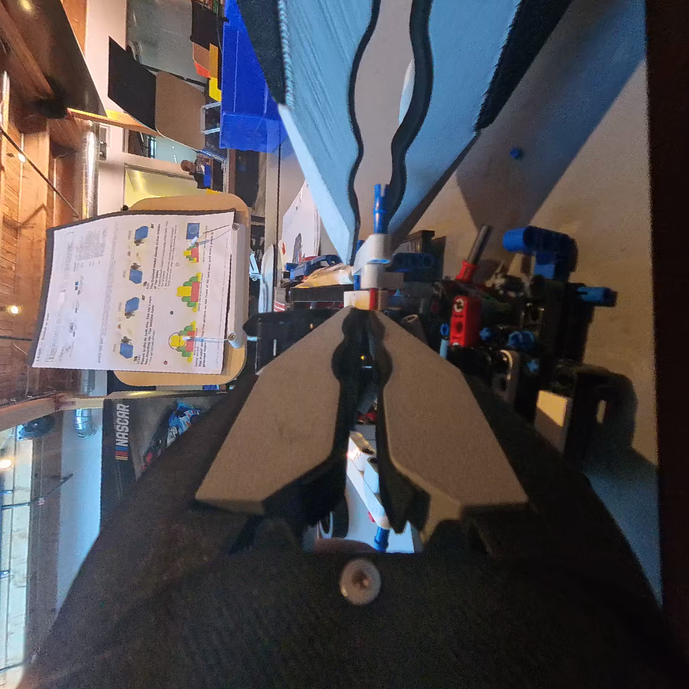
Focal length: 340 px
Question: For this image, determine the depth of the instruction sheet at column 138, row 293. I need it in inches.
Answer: 24.7

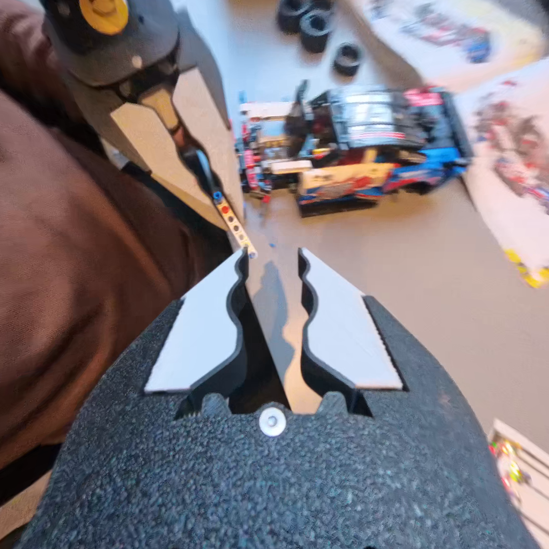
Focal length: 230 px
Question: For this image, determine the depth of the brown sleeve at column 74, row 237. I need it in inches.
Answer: 7.9

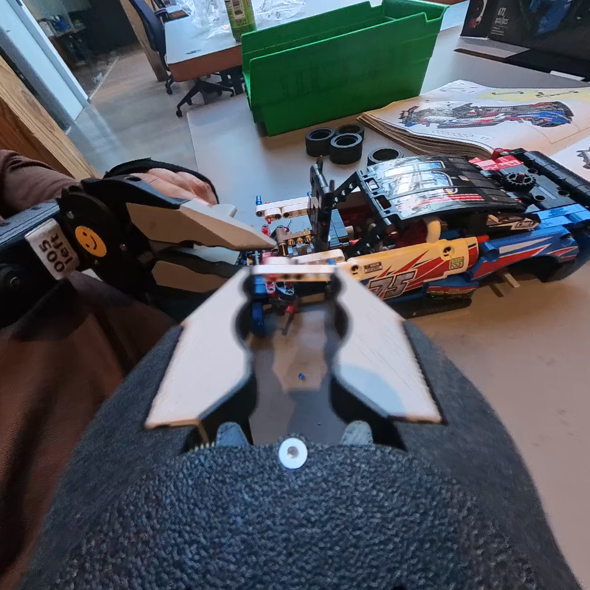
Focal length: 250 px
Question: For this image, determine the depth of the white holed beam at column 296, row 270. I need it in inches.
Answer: 5.9

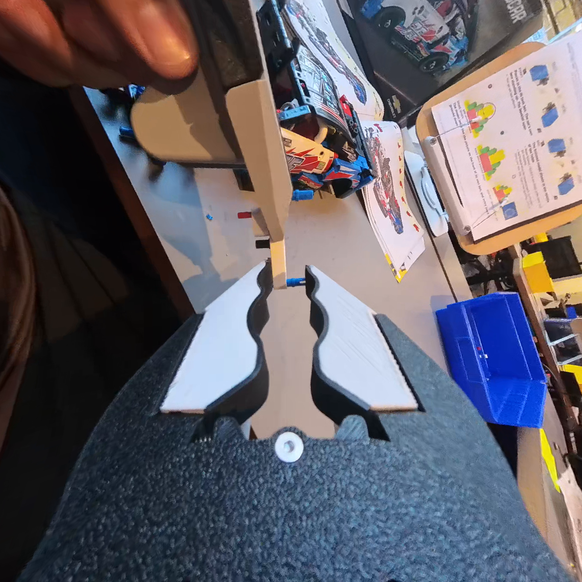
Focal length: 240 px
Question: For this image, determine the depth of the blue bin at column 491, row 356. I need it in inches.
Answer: 24.6

